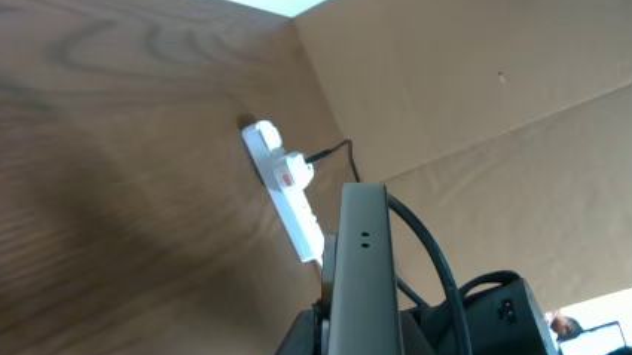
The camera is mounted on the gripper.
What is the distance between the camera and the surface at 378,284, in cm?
9.1 centimeters
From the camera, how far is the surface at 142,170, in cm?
47.8 centimeters
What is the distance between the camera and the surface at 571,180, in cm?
94.3 centimeters
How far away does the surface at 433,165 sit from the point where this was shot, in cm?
103.2 centimeters
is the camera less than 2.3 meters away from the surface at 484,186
Yes
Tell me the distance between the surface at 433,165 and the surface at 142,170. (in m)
0.695 meters
